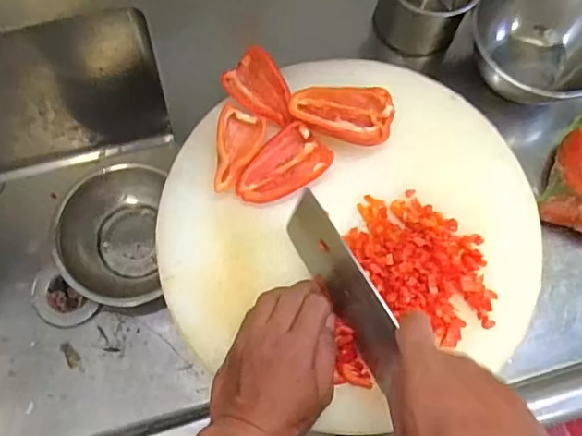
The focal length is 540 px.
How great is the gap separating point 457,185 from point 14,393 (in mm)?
729

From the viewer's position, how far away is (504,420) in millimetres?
330

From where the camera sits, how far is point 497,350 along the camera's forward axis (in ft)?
1.566

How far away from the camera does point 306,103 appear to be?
0.521 meters

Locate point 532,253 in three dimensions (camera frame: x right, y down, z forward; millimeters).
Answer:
(223, 33, 500)

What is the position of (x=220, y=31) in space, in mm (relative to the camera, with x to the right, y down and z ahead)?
(-90, -237, 689)

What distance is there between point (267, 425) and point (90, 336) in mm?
563

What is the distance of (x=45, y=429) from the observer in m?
0.825

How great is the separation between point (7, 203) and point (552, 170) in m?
0.821

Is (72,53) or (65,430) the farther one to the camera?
(72,53)

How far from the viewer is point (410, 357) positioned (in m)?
0.382

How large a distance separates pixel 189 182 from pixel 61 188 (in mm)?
519

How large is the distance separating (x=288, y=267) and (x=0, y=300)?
60.2 centimetres

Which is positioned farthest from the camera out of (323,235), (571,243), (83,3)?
(83,3)

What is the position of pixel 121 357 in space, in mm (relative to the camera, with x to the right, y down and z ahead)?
(-273, 224, 874)

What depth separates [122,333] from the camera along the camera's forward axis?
88.5 centimetres

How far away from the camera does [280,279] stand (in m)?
0.499

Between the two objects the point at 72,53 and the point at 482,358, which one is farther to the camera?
the point at 72,53

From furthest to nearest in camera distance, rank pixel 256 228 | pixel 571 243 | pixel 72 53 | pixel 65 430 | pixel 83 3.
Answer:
pixel 72 53
pixel 65 430
pixel 83 3
pixel 571 243
pixel 256 228

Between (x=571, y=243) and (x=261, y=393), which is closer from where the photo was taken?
(x=261, y=393)

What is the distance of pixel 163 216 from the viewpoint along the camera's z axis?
1.697 ft

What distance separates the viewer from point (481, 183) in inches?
20.76

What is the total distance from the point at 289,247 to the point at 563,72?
398mm
